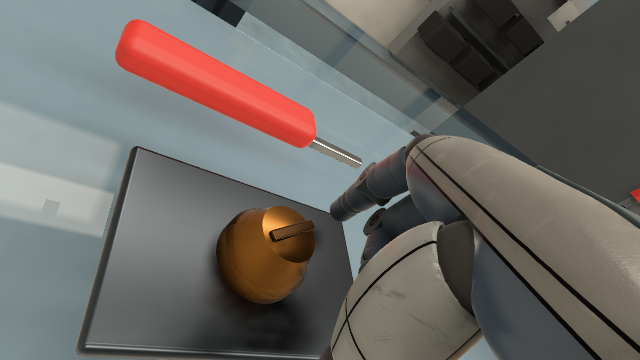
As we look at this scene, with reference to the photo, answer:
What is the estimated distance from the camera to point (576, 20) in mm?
2147

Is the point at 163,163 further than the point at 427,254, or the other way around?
the point at 163,163

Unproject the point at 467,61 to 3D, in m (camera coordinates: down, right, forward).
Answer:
(-1.132, 1.409, 3.430)

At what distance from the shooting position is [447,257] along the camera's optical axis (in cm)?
7.8

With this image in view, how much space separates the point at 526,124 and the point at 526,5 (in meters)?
1.840

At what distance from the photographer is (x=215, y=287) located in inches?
5.90

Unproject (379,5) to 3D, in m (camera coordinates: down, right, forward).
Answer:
(-1.781, 0.607, 3.664)

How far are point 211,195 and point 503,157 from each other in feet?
0.430

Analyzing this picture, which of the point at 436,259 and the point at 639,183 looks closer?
the point at 436,259

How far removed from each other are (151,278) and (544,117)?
2.446m

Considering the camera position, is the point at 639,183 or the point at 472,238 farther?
the point at 639,183

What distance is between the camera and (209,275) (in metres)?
0.151

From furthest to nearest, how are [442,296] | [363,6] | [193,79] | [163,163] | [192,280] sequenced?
[363,6] > [193,79] > [163,163] > [192,280] > [442,296]

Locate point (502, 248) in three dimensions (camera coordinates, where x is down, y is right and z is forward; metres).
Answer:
(0.013, 0.034, 0.067)

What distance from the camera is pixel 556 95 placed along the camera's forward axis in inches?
82.58

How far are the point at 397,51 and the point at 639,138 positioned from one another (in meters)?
2.242

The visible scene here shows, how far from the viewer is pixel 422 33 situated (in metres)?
3.266

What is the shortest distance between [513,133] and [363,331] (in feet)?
8.125

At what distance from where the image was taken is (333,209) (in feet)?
0.658

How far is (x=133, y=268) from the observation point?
0.437 ft

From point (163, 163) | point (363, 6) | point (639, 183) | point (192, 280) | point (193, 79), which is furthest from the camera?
point (363, 6)

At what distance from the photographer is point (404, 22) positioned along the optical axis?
3844 mm

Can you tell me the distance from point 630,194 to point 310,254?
2.106 metres
